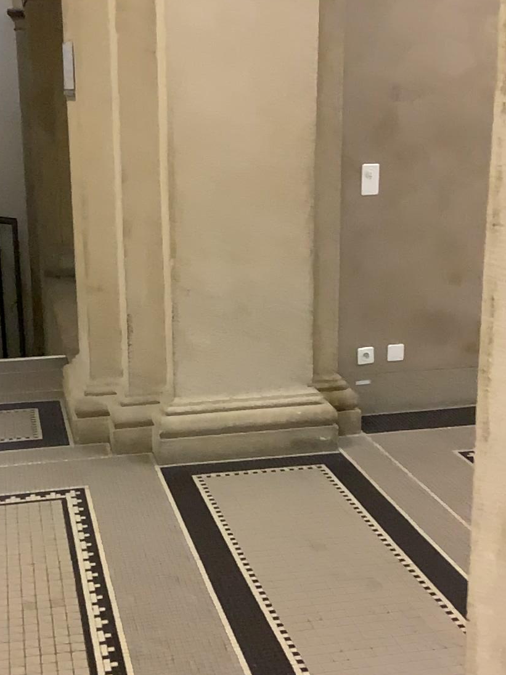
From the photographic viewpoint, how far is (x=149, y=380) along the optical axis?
14.4 ft

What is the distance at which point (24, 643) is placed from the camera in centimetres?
287

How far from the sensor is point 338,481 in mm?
4116

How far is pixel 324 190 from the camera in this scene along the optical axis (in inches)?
176

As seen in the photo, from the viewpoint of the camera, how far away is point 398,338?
16.1ft

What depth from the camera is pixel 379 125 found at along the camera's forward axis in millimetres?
4600

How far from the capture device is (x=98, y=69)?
14.0ft

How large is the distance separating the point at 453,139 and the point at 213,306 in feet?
4.90

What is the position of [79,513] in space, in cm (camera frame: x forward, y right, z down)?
(379, -67, 68)

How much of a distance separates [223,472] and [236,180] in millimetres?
1239

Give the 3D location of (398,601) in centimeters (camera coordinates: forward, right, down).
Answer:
(317, 46, 84)

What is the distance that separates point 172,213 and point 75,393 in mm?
1140

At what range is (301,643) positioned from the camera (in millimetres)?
2905

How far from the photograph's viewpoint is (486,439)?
43.9 inches

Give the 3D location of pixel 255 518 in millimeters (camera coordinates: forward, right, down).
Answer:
(3750, 7, 686)
